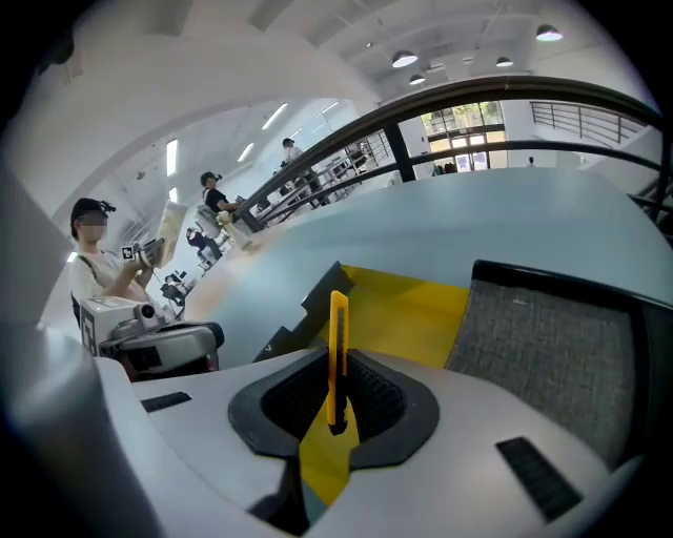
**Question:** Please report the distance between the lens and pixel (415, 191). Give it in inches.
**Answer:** Roughly 16.0 inches from the viewpoint.

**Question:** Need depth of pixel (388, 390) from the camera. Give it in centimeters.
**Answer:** It's roughly 6.1 centimeters from the lens.

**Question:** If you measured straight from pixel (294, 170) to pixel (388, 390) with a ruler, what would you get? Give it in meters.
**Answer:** ~1.030 meters

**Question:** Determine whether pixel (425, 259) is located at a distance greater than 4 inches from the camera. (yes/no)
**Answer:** Yes

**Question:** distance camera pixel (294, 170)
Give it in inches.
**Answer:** 32.4 inches, roughly.

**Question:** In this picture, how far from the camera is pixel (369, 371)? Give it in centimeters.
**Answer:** Roughly 7.6 centimeters from the viewpoint.

